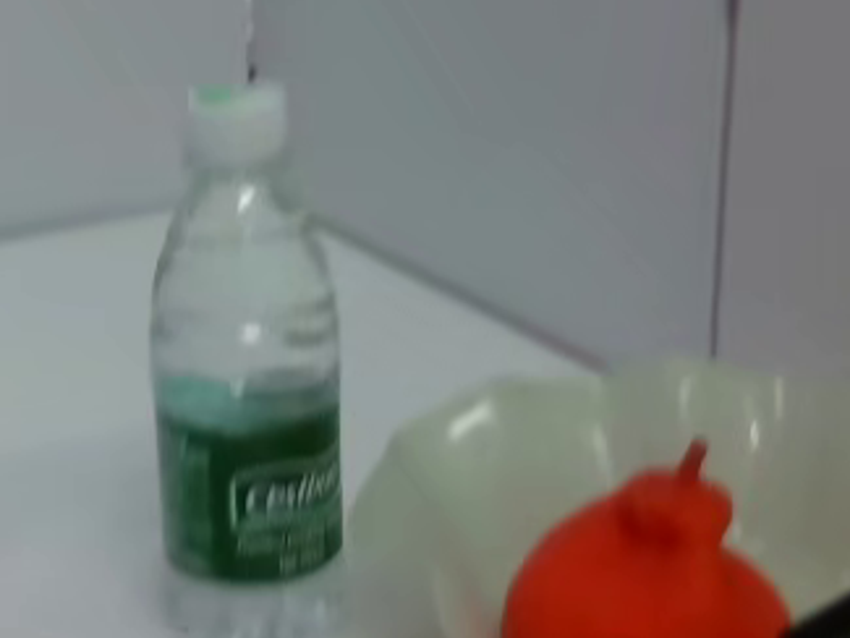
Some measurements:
**The white cap at (236, 121) width?**
2.8 cm

**How wide is the green label, so I know how far to open the claw?**
5.5 cm

**From where this photo was taken, how far away is the white cap at (236, 121)?**
45.9 cm

**Let me check the distance from the fruit plate at (848, 474) to the bottle at (244, 291).**
21.9 cm

**For this image, determine the depth of the fruit plate.**
53.0 cm

